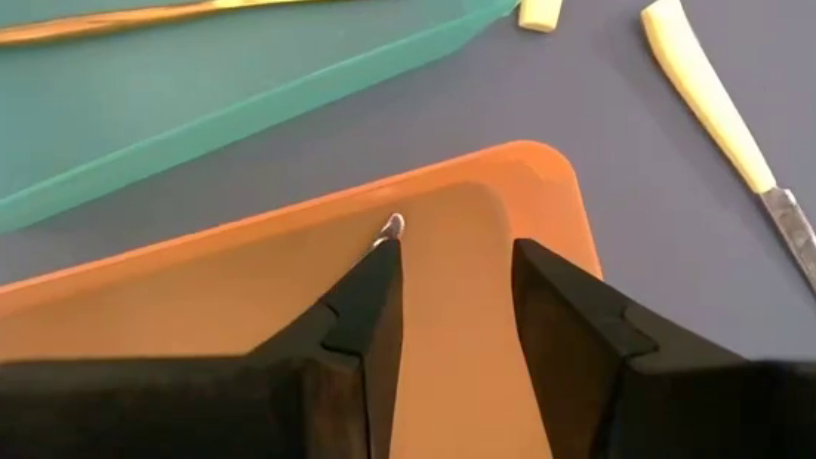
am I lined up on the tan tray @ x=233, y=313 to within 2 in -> No
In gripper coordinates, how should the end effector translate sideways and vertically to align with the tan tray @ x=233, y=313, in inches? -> You'd move 3.4 in left and 2.7 in down.
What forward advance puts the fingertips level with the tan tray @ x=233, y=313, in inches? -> It's 3.3 in.
